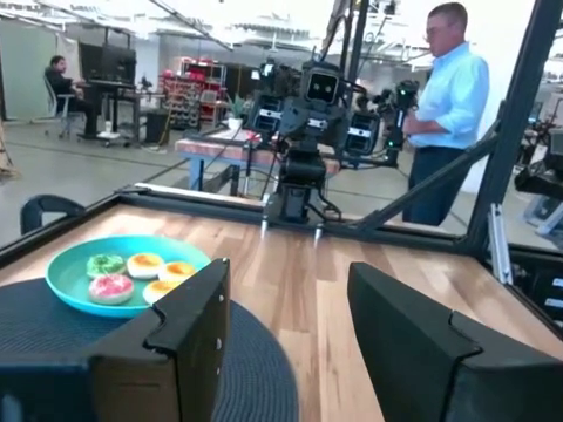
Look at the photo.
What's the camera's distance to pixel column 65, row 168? 391.6 cm
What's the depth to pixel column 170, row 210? 80.2 cm
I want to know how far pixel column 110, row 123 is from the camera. 470.8 cm
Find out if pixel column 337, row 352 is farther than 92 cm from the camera no
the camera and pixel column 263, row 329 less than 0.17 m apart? no
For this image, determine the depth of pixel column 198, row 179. 175.6 cm
